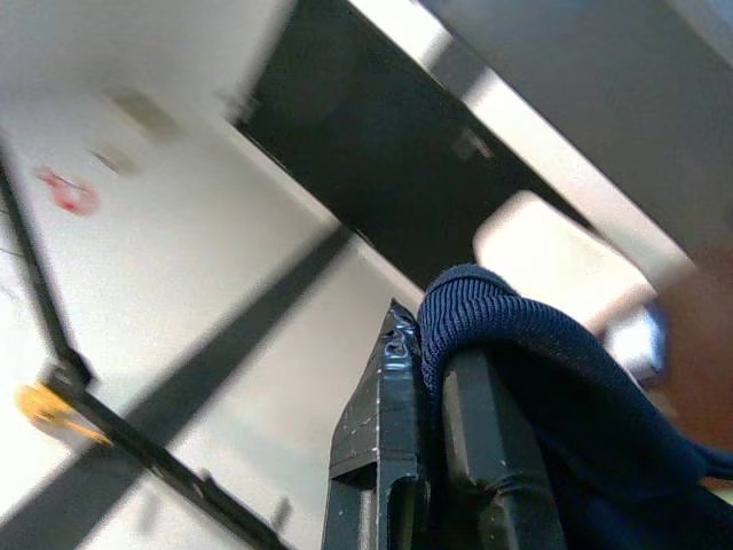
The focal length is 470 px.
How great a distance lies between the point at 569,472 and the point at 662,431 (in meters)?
0.02

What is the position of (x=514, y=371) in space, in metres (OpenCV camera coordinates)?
(0.026, 0.018, 0.083)

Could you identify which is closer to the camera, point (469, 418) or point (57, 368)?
point (469, 418)

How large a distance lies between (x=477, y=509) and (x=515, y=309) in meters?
0.03

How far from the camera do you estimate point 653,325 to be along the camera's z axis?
20.15 inches

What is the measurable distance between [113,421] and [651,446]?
1.34 m

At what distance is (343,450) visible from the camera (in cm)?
7.6

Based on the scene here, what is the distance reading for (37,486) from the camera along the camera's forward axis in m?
1.10

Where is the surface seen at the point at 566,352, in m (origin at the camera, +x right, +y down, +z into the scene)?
(0.033, 0.013, 0.078)

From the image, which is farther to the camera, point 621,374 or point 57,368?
point 57,368

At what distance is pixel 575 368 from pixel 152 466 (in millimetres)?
1317

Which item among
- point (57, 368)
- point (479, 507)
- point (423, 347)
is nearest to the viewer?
point (479, 507)

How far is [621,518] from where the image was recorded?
91mm

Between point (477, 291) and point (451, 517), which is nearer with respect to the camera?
point (451, 517)

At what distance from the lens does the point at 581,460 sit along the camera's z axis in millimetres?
90

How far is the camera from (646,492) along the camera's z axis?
0.299 ft

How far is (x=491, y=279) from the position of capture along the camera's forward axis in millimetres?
94

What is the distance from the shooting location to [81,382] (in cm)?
115.4

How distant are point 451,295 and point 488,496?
3.8cm

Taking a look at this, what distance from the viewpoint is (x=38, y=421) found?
1.19 meters

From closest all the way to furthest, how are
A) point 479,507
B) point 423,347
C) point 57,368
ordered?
point 479,507, point 423,347, point 57,368

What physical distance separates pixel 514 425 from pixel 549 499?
0.01m

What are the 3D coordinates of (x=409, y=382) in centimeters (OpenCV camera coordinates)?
(0.7, 1.8, 7.6)
